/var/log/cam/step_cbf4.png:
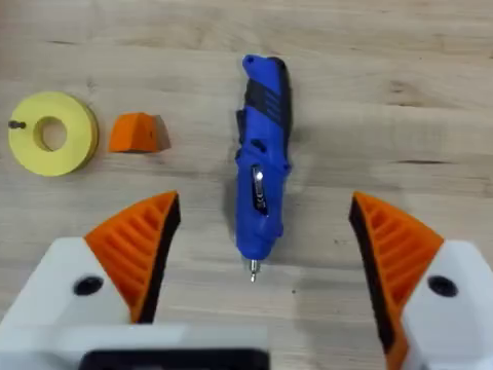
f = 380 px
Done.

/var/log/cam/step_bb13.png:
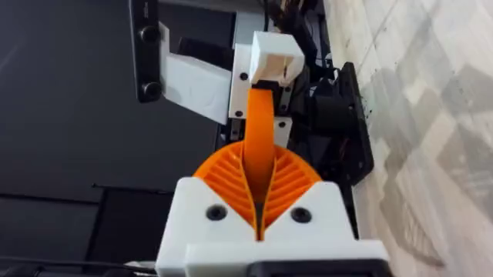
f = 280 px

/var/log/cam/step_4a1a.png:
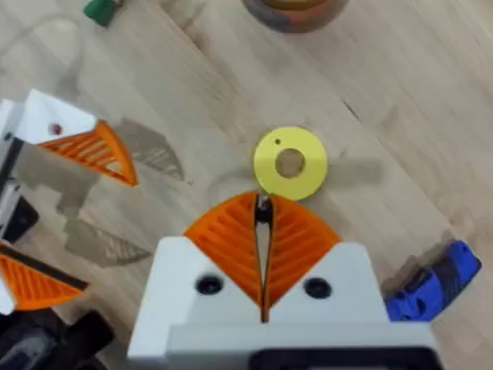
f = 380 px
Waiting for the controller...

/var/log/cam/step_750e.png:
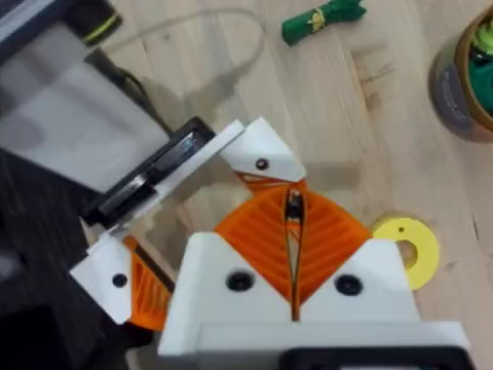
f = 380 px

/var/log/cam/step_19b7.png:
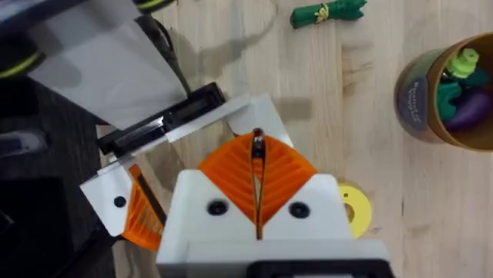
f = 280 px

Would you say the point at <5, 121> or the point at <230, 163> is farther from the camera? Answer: the point at <5, 121>
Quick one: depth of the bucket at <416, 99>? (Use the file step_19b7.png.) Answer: 361 millimeters
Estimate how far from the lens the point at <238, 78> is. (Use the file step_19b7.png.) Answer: 406 millimeters
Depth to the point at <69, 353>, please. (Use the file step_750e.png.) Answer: 1345 millimeters
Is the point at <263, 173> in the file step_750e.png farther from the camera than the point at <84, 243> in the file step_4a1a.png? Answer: nope
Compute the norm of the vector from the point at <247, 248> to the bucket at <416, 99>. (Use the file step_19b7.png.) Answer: 344 millimeters
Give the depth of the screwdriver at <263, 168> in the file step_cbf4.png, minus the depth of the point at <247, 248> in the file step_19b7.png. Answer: 264 millimeters
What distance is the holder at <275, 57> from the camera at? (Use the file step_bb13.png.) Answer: 204 millimeters
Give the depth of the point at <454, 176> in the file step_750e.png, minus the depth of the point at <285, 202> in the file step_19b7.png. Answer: 298 millimeters
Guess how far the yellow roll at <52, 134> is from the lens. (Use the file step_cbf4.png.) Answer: 416 millimeters
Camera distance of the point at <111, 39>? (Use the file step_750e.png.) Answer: 440 millimeters
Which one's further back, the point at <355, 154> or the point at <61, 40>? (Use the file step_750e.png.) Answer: the point at <355, 154>
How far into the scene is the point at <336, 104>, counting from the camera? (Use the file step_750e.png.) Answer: 438 millimeters
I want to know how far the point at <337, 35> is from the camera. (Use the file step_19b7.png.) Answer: 408 millimeters
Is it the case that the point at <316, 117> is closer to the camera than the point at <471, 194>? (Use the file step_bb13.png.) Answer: nope
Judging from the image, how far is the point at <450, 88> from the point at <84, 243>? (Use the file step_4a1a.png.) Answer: 496 millimeters
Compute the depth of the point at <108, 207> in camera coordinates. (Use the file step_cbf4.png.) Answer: 422 millimeters
